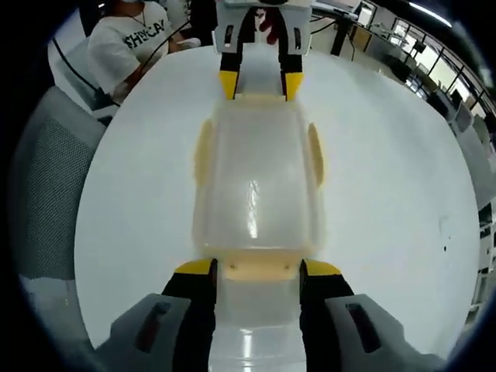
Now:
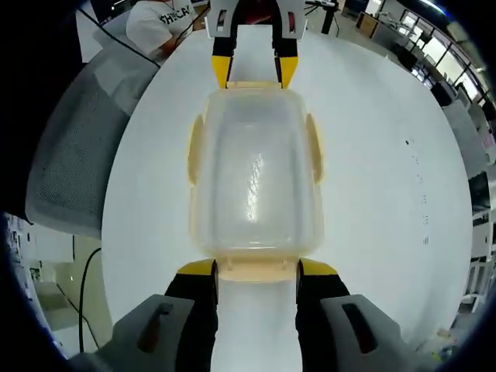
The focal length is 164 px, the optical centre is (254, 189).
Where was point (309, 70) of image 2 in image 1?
[348, 153]
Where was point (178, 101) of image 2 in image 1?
[119, 240]
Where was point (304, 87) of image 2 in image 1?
[343, 209]
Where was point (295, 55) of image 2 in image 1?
moved
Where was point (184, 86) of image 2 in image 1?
[124, 199]
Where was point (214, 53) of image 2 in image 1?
moved
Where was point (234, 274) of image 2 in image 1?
moved
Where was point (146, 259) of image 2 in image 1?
out of view
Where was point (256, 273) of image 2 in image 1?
moved
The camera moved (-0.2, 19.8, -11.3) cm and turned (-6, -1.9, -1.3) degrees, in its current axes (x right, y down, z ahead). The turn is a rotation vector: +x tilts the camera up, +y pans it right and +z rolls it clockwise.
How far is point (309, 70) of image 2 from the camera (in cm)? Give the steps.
Match in image 1: (348, 153)
Lens distortion: too large to triangulate
Depth: about 27.2 cm
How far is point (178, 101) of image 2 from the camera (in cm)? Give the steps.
Match in image 1: (119, 240)
Lens distortion: too large to triangulate
Depth: about 24.7 cm
